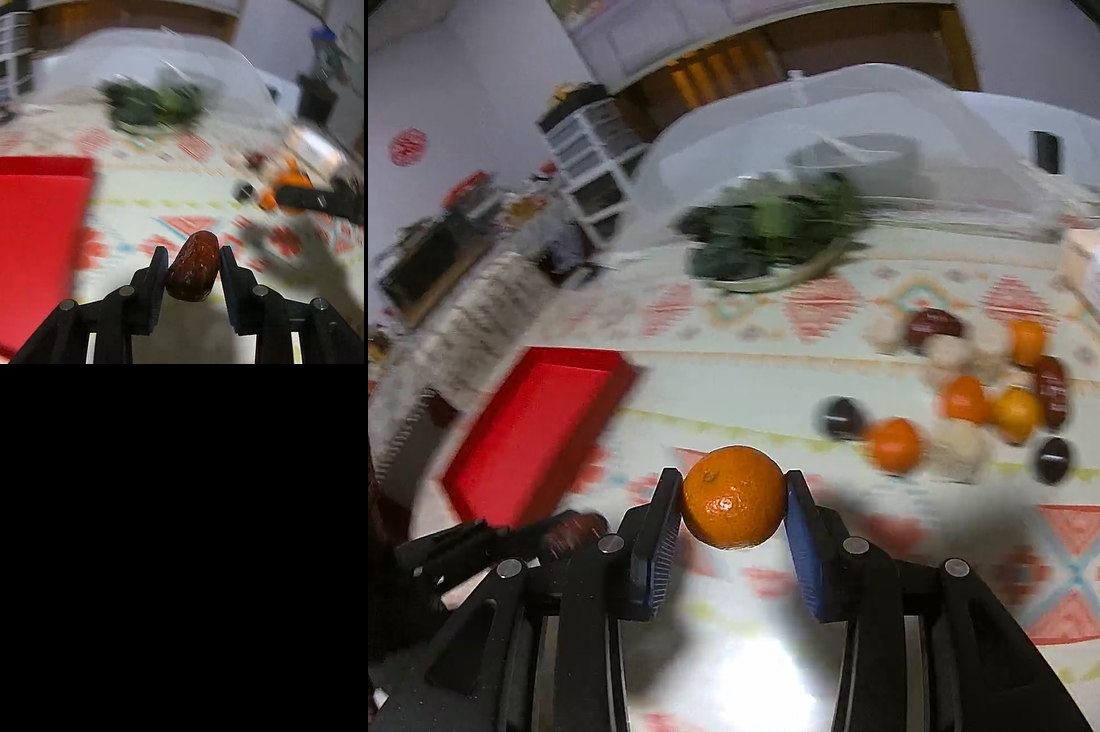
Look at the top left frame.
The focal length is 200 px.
the dark red date seen at column 192, row 268 width ... 1.0 inches
range to the dark red date seen at column 192, row 268 ... 3.9 inches
